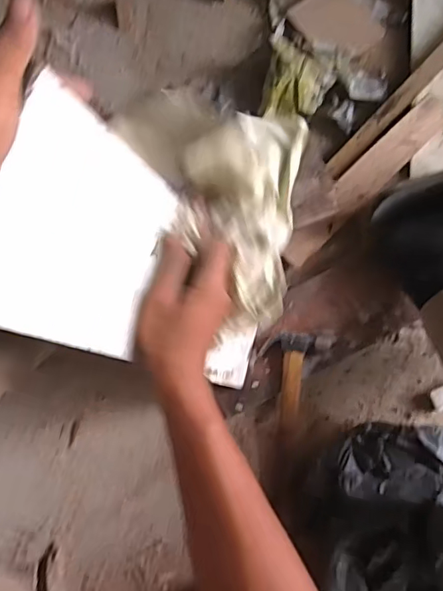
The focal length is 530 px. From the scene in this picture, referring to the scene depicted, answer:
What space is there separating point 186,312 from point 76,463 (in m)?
0.405

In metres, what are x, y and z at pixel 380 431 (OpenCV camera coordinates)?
(0.211, 0.179, 0.704)

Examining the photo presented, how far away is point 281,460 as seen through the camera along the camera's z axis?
0.719m

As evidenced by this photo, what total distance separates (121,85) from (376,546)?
750 mm

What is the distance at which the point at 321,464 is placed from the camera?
707 millimetres

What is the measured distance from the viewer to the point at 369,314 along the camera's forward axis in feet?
2.389

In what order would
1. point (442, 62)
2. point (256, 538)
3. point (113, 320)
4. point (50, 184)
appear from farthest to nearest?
point (442, 62) → point (113, 320) → point (256, 538) → point (50, 184)

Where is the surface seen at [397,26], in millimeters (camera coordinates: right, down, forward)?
(289, -440, 835)

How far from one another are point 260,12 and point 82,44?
0.298 meters

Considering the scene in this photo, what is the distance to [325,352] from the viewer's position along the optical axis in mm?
726

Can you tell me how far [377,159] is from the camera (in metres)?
0.781

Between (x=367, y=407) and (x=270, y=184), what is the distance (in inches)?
15.86

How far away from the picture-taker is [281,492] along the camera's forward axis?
0.713 metres

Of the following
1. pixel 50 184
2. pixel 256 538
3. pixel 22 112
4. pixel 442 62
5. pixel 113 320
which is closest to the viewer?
pixel 22 112

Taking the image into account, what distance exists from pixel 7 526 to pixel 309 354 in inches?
18.16

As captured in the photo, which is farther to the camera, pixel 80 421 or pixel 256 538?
pixel 80 421

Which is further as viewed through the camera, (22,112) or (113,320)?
(113,320)

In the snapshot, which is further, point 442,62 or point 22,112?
point 442,62

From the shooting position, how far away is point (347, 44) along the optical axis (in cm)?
82.4

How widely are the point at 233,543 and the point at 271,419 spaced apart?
14.58 inches

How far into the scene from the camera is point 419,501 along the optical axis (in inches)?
26.23

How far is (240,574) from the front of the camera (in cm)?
36.3

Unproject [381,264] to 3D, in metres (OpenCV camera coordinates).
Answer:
(0.221, -0.043, 0.719)
